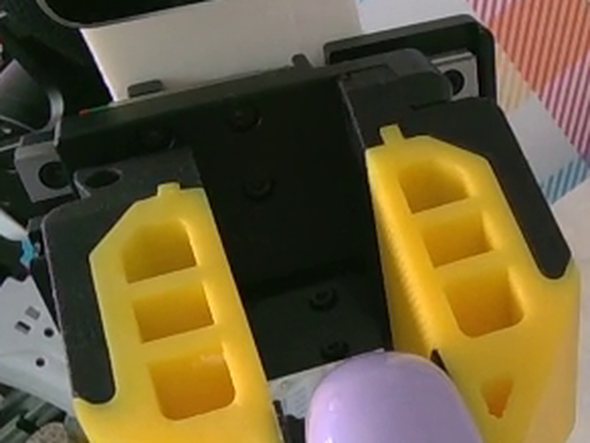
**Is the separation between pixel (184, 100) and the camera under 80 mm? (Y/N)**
N

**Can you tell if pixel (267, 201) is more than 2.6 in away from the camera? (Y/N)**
Y

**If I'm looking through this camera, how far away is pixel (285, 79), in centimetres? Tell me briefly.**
Pixel (285, 79) lies at roughly 14.9 cm from the camera.

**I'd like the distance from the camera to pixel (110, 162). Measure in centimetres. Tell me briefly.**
Seen from the camera, pixel (110, 162) lies at a depth of 14.9 cm.

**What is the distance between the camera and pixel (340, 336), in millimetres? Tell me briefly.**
The range from the camera to pixel (340, 336) is 163 mm.

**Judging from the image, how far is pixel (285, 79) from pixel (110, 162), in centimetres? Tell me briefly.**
The vector from pixel (285, 79) to pixel (110, 162) has a length of 3.5 cm.

